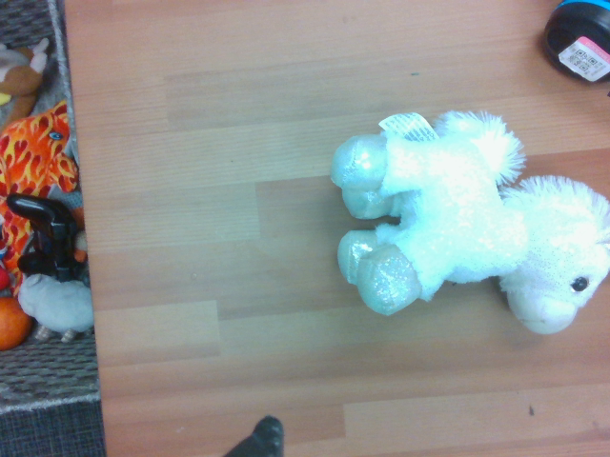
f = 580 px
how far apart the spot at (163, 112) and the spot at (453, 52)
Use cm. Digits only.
20.2
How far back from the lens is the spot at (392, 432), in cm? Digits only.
38.4
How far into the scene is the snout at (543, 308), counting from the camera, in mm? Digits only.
348
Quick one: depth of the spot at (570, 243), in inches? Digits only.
13.2
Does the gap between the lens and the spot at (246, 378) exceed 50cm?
No
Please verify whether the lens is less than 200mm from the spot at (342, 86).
No
